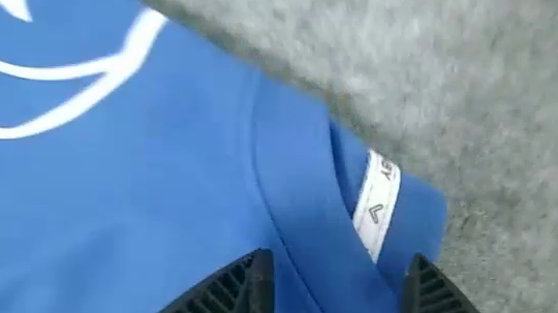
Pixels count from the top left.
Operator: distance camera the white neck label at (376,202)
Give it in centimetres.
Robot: Maybe 13.6 cm.
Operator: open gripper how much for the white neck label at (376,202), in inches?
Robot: Roughly 0.4 in.
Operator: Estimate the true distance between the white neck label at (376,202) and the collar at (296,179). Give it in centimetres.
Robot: That's roughly 2.5 cm.
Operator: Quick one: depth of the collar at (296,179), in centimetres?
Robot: 13.4 cm.
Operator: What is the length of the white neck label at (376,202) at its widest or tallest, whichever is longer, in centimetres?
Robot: I'd guess 2.6 cm.
